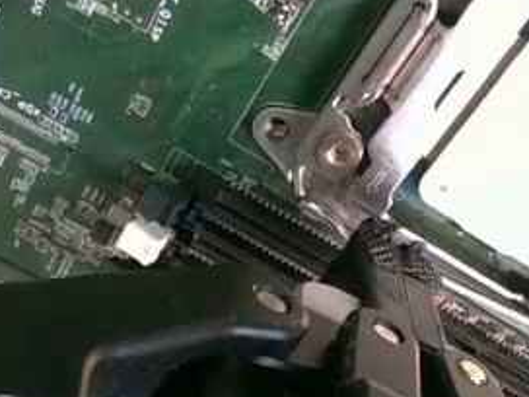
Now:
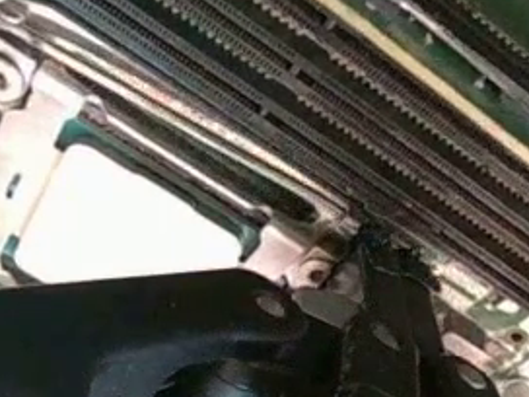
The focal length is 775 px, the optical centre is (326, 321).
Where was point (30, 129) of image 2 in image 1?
[500, 9]
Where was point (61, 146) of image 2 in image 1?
[528, 29]
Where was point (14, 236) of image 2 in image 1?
[424, 159]
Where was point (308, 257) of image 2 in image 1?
out of view
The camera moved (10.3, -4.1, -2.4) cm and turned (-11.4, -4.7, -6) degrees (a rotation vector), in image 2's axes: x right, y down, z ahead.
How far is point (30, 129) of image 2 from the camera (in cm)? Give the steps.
Match in image 1: (500, 9)
Lens distortion: small
With the camera's turn undone = (500, 9) rotated by (11.4, 4.7, 6) degrees = (637, -172)
Disparity in x = 637 - 30 = 607 px
Pixels from centre = 637 - 326 = 311 px
Depth = (focal length * move right - pixels from centre * move ahead) / disparity = (775 * 10.3 - 311 * (-2.4)) / 607 = (7982.5 - (-746.4)) / 607 = 8728.9 / 607 = 14.4 cm
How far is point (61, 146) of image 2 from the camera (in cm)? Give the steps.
Match in image 1: (528, 29)
Lens distortion: small
With the camera's turn undone = (528, 29) rotated by (11.4, 4.7, 6) degrees = (665, -145)
Disparity in x = 665 - 61 = 604 px
Pixels from centre = 665 - 326 = 339 px
Depth = (focal length * move right - pixels from centre * move ahead) / disparity = (775 * 10.3 - 339 * (-2.4)) / 604 = (7982.5 - (-813.6)) / 604 = 8796.1 / 604 = 14.6 cm
